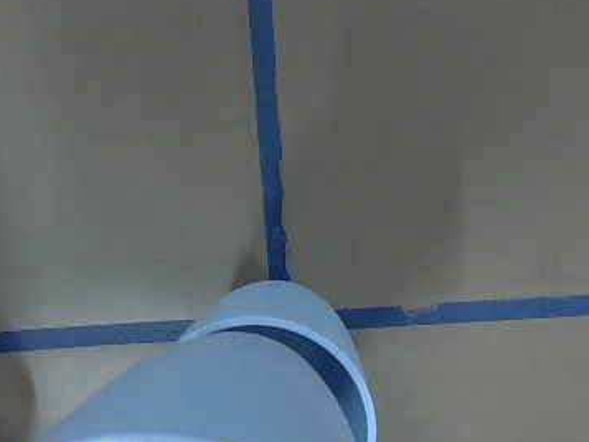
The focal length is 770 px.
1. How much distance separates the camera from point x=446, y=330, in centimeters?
Along the camera's viewing axis, point x=446, y=330 is 34.0cm out.
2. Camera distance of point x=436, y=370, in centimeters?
Relative to the camera, point x=436, y=370 sits at a depth of 34.3cm.
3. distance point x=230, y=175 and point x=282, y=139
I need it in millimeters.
As the crow flies, point x=230, y=175 to point x=282, y=139 is 28mm.
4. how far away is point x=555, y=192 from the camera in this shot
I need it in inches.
Point x=555, y=192 appears at a camera distance of 12.9in.
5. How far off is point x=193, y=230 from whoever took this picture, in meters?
The camera is separated from point x=193, y=230 by 0.340m.
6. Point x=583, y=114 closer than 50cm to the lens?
Yes
